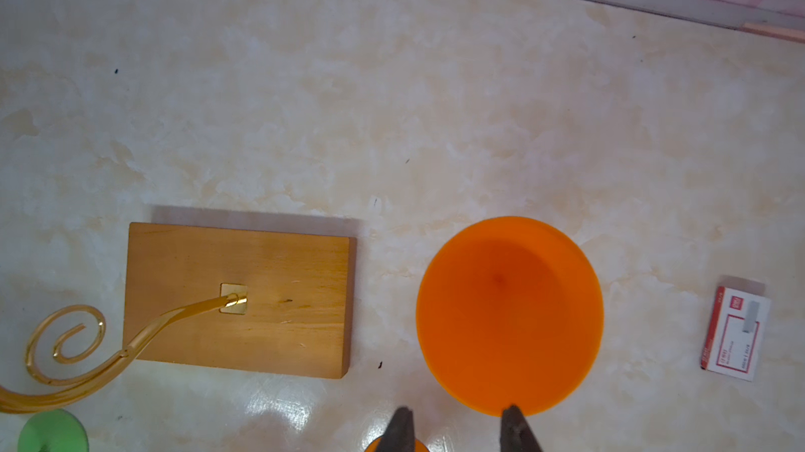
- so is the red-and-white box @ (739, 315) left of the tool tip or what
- no
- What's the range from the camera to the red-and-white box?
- 29 centimeters
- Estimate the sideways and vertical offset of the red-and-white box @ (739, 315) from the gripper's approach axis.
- 25 centimeters right, then 10 centimeters down
